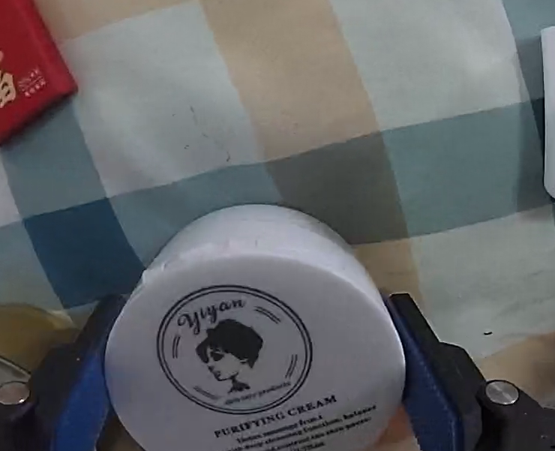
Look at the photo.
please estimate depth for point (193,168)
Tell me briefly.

The estimated depth of point (193,168) from the camera is 10.2 centimeters.

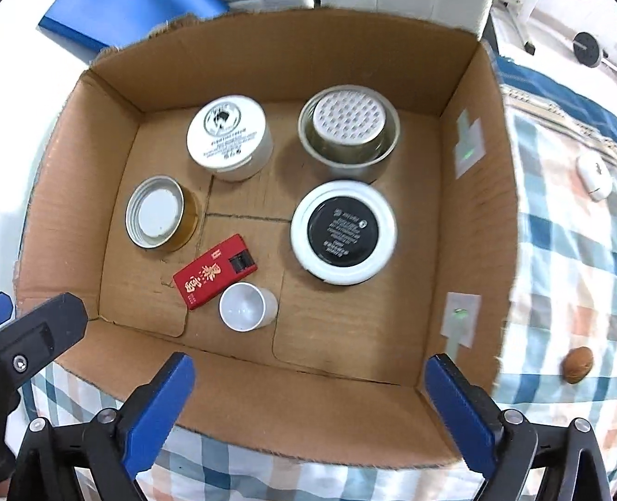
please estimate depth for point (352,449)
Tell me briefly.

The estimated depth of point (352,449) from the camera is 11.0 centimeters.

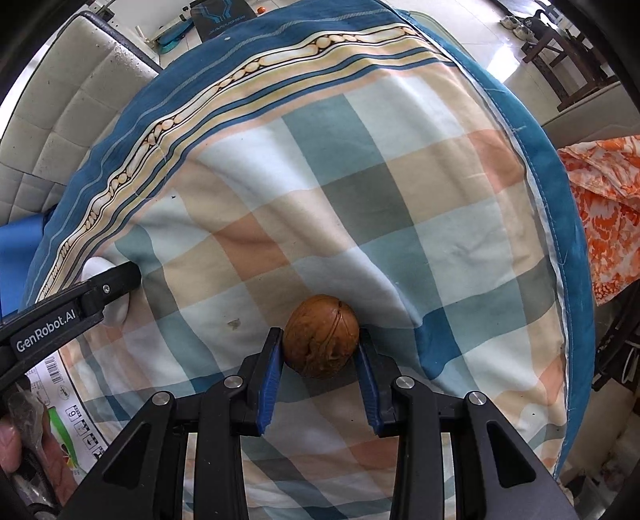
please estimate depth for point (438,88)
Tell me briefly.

The estimated depth of point (438,88) from the camera is 8.2 centimeters.

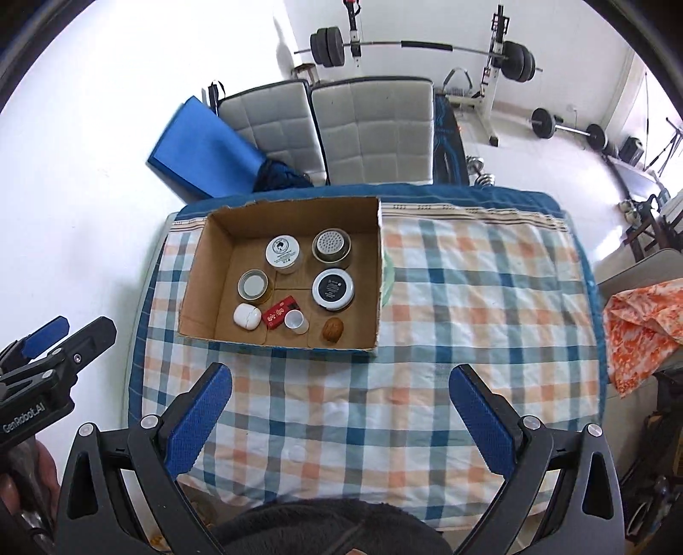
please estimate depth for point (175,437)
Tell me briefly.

The estimated depth of point (175,437) from the camera is 6.1 centimeters.

